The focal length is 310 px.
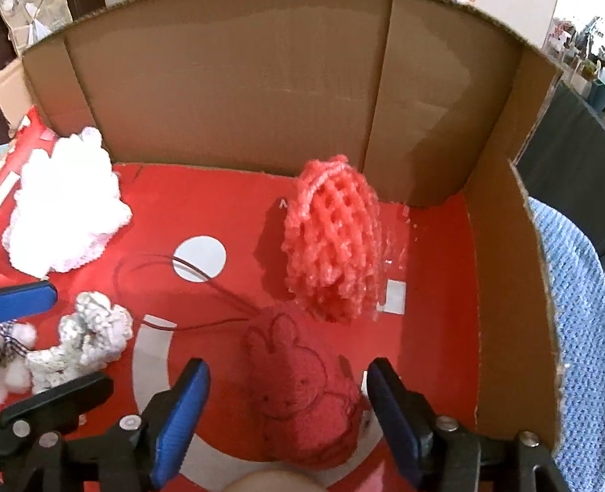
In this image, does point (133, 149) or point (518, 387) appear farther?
point (133, 149)

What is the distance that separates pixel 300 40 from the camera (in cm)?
13.0

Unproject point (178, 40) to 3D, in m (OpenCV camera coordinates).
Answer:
(-0.068, -0.121, 0.135)

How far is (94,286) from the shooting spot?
15.4 centimetres

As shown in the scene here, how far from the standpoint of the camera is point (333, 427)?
95 mm

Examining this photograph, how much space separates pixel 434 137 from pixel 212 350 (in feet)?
0.543

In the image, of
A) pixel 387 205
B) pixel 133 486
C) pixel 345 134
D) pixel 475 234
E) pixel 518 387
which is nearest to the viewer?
pixel 133 486

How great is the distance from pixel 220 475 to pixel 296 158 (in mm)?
185

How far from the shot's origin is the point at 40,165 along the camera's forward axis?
127mm

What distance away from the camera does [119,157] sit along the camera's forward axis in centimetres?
22.0

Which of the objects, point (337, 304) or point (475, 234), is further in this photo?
point (475, 234)

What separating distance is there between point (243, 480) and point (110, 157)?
25.9 centimetres

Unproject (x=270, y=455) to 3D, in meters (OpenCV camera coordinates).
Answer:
(-0.013, 0.091, 0.110)

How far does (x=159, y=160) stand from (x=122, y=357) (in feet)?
0.509

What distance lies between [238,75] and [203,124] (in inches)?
1.85

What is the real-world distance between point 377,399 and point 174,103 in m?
0.202

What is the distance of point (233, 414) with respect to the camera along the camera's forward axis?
4.74 inches

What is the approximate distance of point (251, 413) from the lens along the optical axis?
0.121 meters

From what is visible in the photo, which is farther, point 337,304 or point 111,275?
point 111,275

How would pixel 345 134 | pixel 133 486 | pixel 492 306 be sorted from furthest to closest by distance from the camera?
pixel 345 134 → pixel 492 306 → pixel 133 486

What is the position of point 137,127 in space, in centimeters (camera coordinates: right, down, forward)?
(-12.1, -9.3, 19.3)

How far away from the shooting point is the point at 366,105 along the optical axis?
153 mm

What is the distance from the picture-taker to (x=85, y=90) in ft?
0.539
